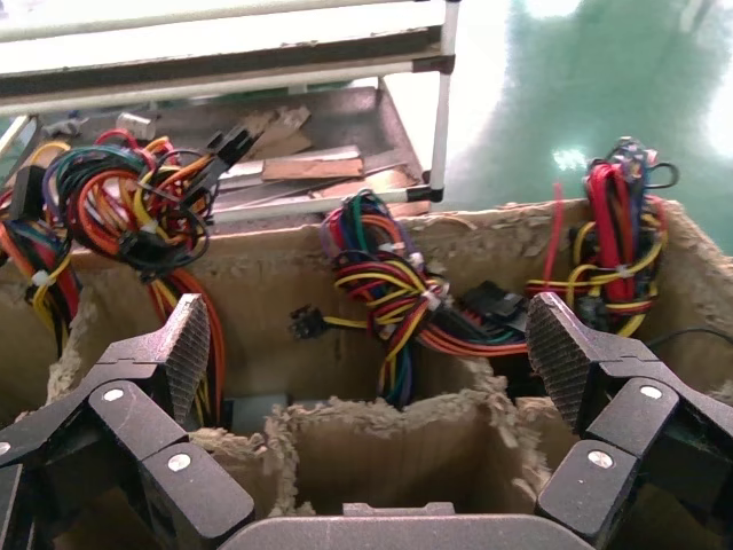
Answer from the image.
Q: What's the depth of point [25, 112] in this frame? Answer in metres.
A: 0.794 metres.
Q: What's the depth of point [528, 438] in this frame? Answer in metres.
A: 0.189 metres.
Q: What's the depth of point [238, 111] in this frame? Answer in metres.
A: 1.476 metres.
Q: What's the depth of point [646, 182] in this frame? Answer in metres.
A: 0.226 metres.
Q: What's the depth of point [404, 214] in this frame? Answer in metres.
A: 1.106 metres.
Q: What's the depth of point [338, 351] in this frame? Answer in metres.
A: 0.285 metres.
